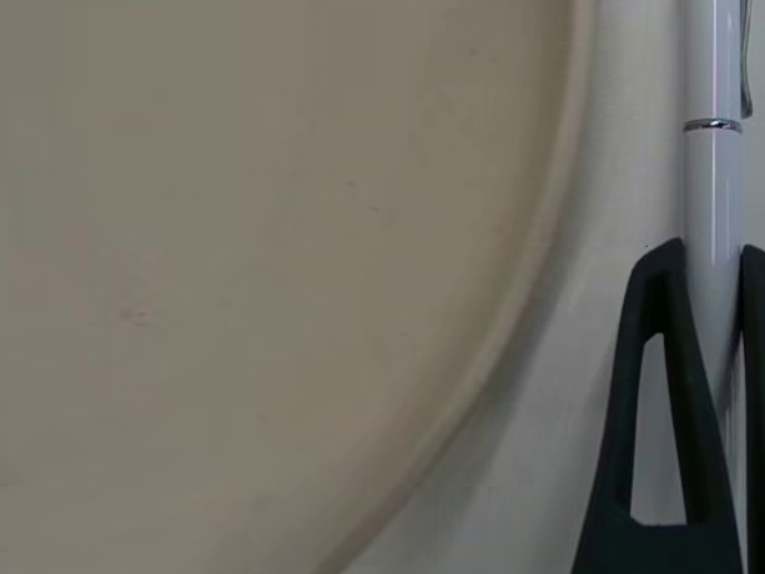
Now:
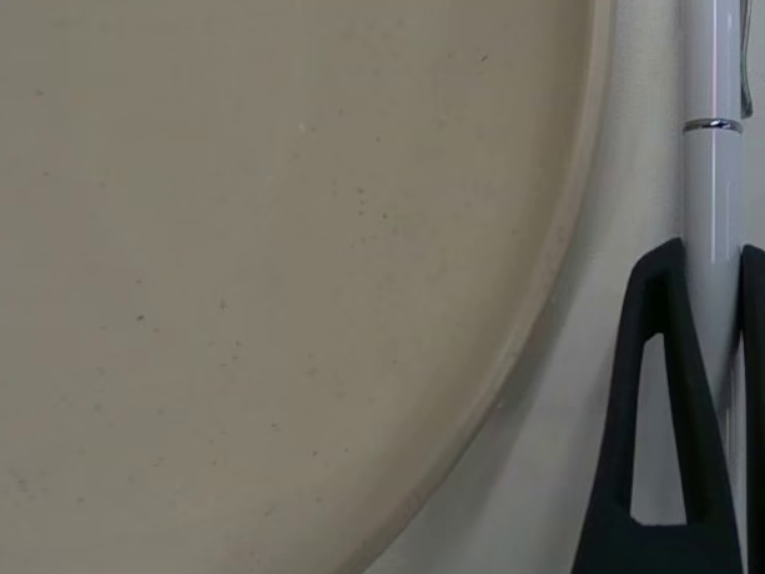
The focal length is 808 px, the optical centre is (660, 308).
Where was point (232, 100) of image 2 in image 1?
[228, 97]
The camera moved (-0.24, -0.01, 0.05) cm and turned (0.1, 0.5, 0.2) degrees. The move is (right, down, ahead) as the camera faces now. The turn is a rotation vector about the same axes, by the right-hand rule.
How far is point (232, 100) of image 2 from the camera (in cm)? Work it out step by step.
In image 1: (228, 97)
Lens distortion: small
Corrected for the turn = (228, 97) rotated by (-0.1, -0.5, -0.2) degrees = (218, 99)
Disparity in x = 218 − 232 = -14 px
Pixels from centre = 218 − 660 = -442 px
Depth = (focal length × move right − pixels from centre × move ahead) ÷ disparity = (808 × (-0.24) − (-442) × 0.05) ÷ (-14) = (-193.92 − (-22.1)) ÷ (-14) = -171.82 ÷ (-14) = 12.3 cm
